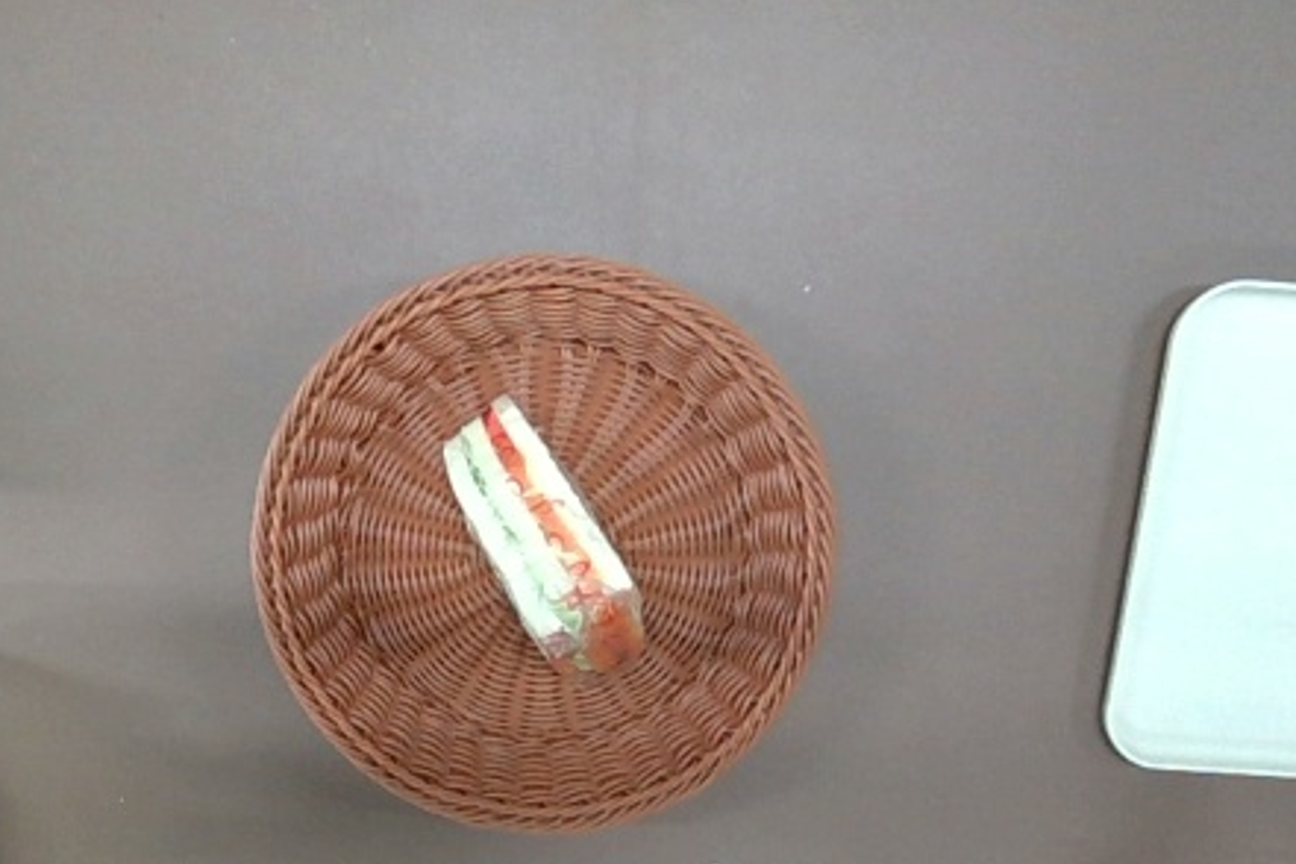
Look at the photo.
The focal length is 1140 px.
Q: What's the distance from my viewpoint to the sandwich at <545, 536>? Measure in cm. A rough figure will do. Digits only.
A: 53
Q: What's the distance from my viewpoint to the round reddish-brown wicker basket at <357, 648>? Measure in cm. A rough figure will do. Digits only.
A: 62
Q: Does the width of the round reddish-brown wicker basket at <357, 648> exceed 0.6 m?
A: No.
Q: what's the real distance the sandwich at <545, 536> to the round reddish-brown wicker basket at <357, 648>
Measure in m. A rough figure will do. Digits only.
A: 0.15
